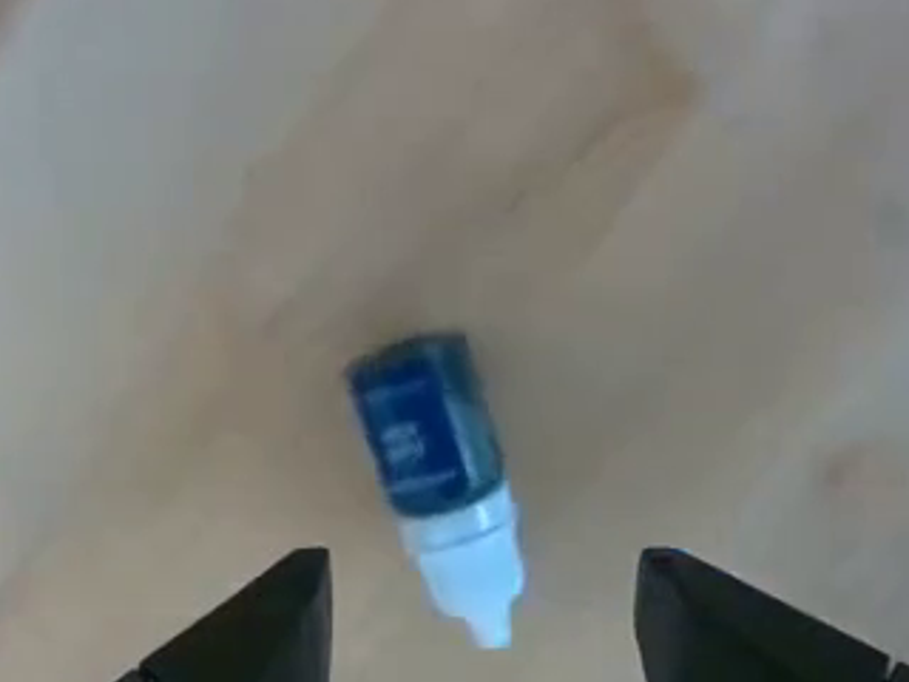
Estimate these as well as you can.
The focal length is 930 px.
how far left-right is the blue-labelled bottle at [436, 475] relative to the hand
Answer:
Maybe 0.8 cm left.
